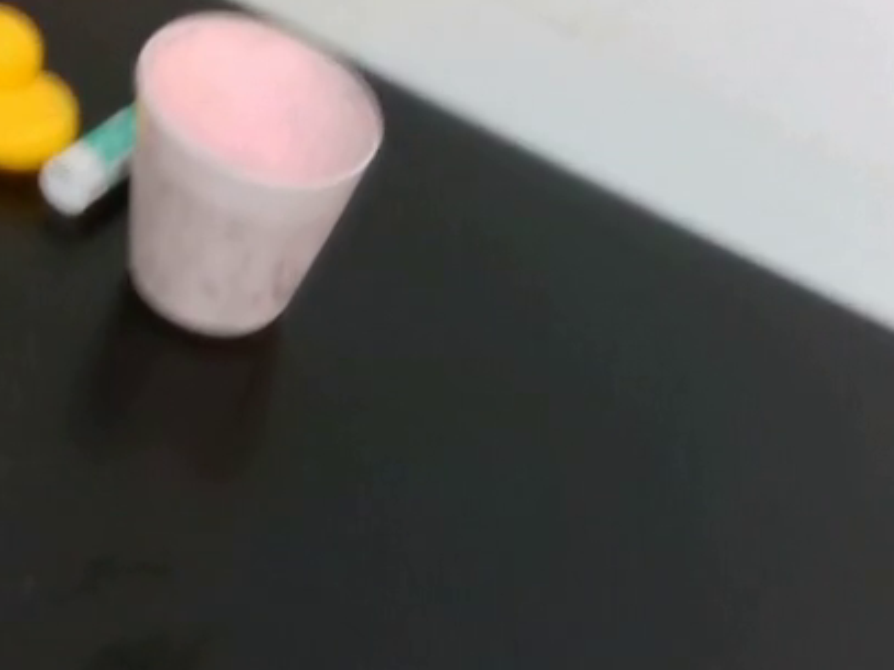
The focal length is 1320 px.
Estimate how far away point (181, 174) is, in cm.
43.0
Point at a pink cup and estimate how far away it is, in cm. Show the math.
Location: (260, 135)
Edge pixels: (148, 303), (294, 40)
Size in the image = sqrt((294 - 148)^2 + (303 - 40)^2) = 301 px
Physical size ≈ 10.8 cm
Distance = focal length * physical size / size in the image = 1320 * 10.8 / 301 = 47.4 cm
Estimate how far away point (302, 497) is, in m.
0.459
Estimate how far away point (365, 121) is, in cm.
46.2
